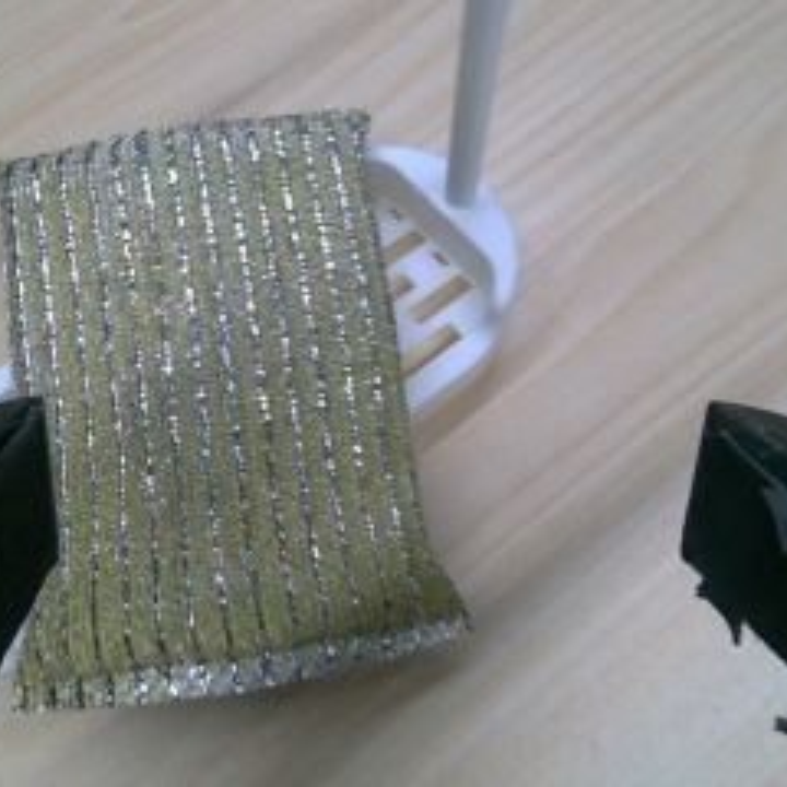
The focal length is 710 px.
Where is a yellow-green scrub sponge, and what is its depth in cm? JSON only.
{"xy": [250, 578], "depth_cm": 14.7}
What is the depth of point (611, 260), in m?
0.19
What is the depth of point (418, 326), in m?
0.18
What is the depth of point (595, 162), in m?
0.20
